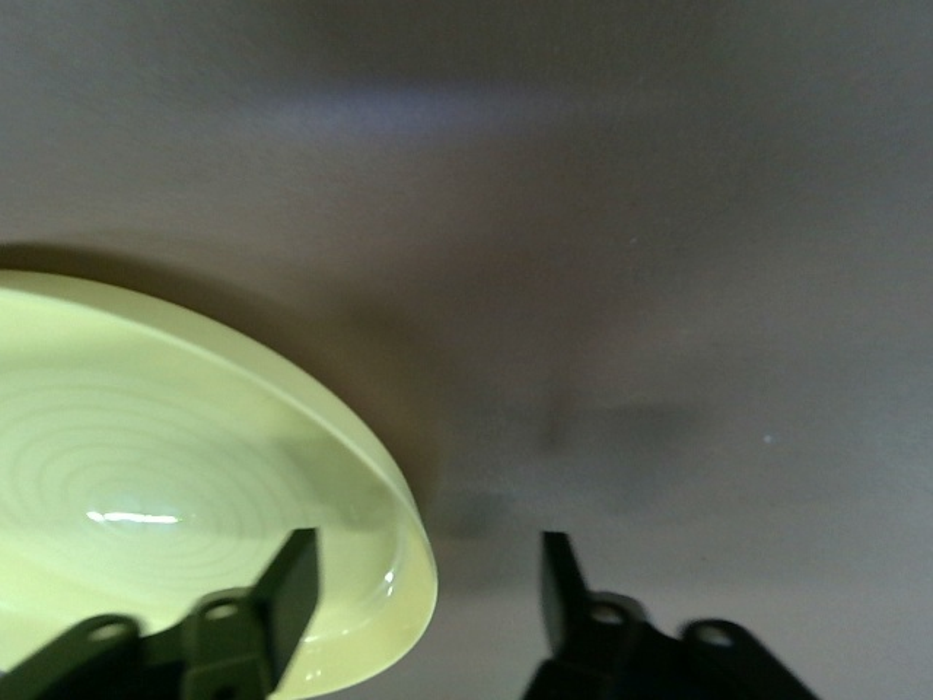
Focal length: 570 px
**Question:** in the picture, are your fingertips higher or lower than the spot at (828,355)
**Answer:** Lower.

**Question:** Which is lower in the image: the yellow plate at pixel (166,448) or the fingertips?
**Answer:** The fingertips.

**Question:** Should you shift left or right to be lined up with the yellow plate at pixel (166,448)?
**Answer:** Left.

